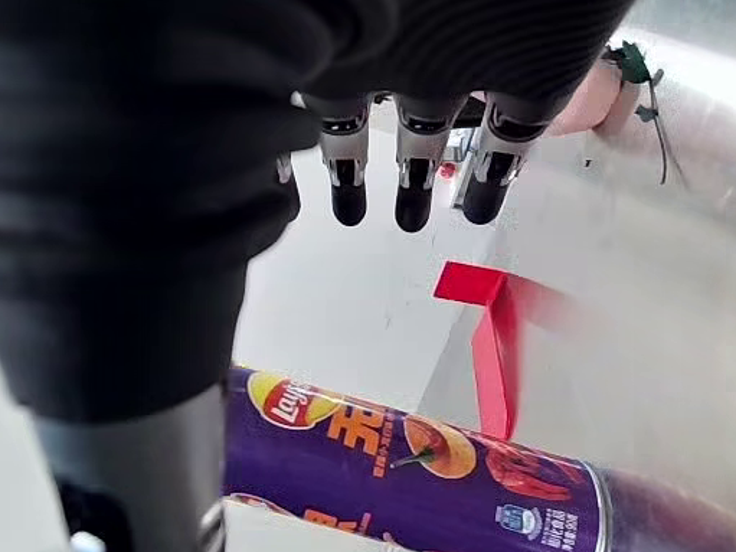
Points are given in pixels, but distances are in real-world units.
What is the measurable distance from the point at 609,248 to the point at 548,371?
10.1cm

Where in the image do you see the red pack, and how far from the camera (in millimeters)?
(487, 349), 518 millimeters

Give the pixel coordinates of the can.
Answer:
[429,484]

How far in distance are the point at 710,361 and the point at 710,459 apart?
41 mm

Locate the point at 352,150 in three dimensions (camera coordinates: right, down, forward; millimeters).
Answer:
(-6, -45, 157)

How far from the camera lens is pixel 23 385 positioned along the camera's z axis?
53 mm

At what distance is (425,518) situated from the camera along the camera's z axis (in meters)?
0.191

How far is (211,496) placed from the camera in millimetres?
70

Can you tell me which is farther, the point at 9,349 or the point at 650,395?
the point at 650,395

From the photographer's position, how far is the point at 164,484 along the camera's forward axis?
0.063 metres

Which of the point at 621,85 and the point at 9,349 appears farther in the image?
the point at 621,85

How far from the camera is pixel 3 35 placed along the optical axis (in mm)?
38

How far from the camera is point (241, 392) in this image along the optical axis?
206mm

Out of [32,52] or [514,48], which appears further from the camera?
[514,48]

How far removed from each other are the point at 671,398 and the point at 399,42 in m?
0.207

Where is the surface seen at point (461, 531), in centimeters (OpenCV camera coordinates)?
(4.1, 11.3, 19.1)

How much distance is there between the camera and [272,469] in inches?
7.50

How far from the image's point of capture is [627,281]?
271mm
